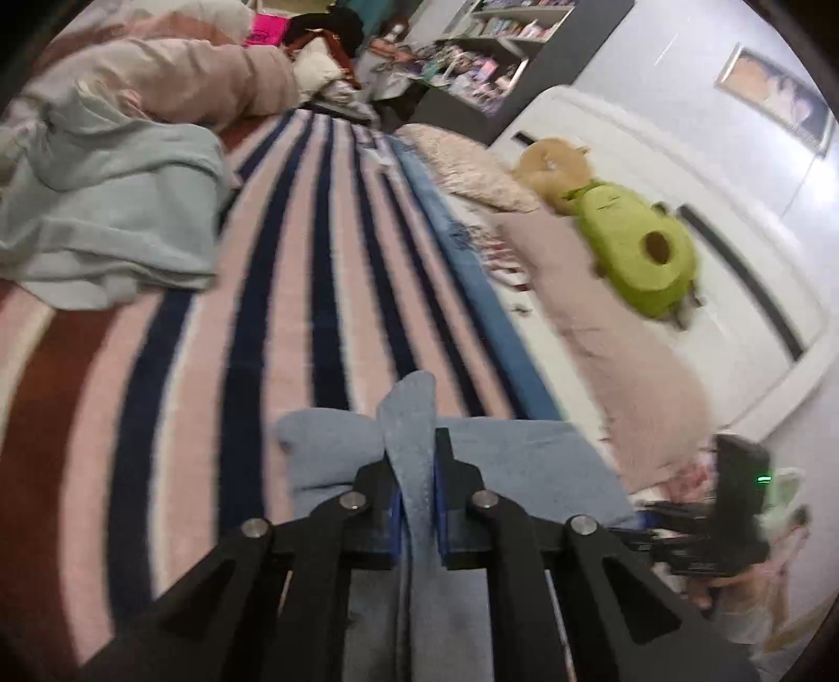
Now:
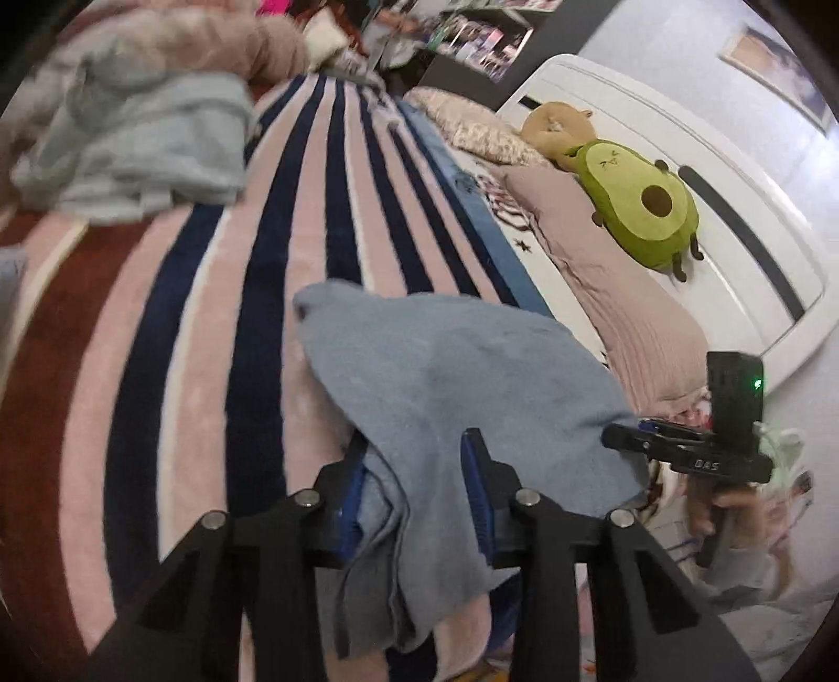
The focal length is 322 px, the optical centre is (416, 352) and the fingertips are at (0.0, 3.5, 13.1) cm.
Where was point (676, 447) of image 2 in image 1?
[671, 556]
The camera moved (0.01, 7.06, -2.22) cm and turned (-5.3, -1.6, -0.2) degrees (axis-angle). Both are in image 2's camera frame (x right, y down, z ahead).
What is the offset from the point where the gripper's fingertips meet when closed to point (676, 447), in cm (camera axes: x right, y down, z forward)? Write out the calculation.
In image 1: (671, 556)
Lens distortion: too large to triangulate
Depth ≈ 17.2 cm
Right of the camera ≈ 19.3 cm
Down from the camera ≈ 7.1 cm
From the fingertips = (right, down, depth) - fingertips = (19.3, 7.1, 17.2) - (0.0, 3.5, 13.1) = (19.3, 3.6, 4.1) cm
Between the fingers? no
